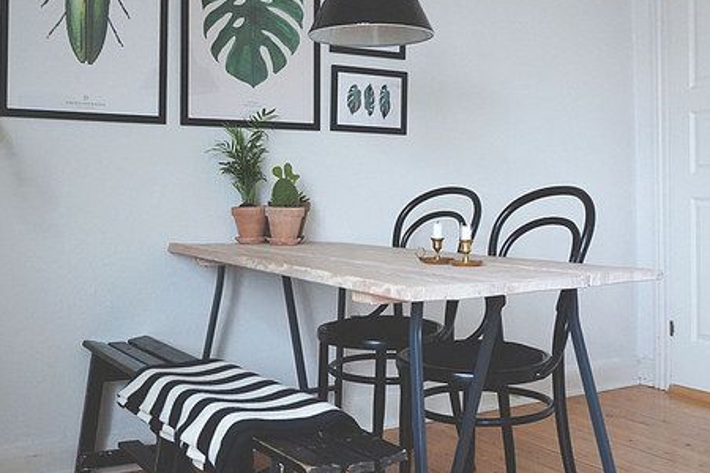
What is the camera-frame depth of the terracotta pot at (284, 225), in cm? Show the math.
Edge pixels: (266, 217), (306, 217)
True size across the view ≈ 13.5 cm
Size in pixels = 306 − 266 = 40 px
Focal length ≈ 840 px
Depth = focal length × true size ÷ size in pixels = 840 × 13.5 ÷ 40 = 283.5 cm
